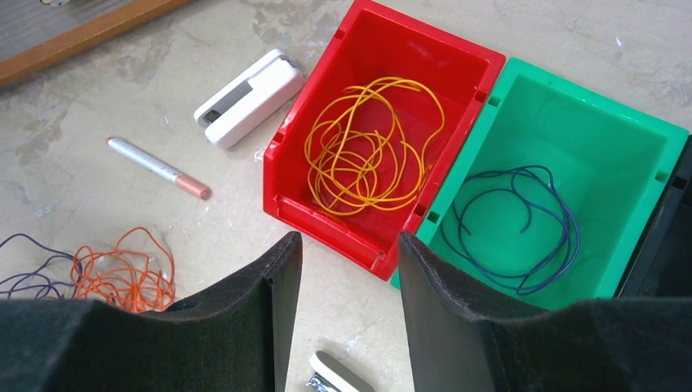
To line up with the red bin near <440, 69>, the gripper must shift right.
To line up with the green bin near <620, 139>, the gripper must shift right.
